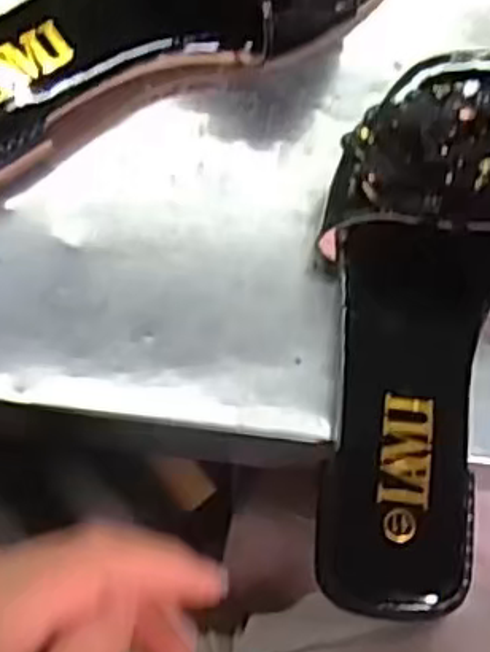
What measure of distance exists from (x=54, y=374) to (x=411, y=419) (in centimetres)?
15.3

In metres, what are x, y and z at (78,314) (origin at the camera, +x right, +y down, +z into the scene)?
(-0.074, -0.005, 0.392)

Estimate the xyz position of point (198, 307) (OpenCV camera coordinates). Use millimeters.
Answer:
(-21, -7, 398)

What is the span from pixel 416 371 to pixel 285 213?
0.096 metres

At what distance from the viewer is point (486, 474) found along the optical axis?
0.438 metres

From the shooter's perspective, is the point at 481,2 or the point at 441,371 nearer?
the point at 441,371

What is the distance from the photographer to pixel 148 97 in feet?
1.421

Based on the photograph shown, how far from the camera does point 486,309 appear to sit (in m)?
0.397

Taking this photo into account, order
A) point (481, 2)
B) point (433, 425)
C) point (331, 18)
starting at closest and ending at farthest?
point (433, 425), point (331, 18), point (481, 2)

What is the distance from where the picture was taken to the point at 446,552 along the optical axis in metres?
0.360

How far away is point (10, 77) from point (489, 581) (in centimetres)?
31.2

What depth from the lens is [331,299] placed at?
0.404 m

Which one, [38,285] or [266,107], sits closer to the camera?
[38,285]

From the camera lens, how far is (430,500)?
364mm

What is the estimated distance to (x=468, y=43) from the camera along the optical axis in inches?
18.12

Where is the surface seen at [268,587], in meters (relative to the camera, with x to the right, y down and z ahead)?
(0.012, 0.134, 0.445)

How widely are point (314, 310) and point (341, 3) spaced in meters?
0.135

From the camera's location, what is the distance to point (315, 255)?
0.410 meters

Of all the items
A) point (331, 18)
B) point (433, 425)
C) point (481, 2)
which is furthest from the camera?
point (481, 2)

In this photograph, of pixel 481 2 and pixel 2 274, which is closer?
pixel 2 274

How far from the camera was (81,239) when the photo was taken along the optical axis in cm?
40.5

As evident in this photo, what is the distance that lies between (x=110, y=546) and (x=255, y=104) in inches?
9.52

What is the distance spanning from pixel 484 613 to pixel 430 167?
7.72 inches
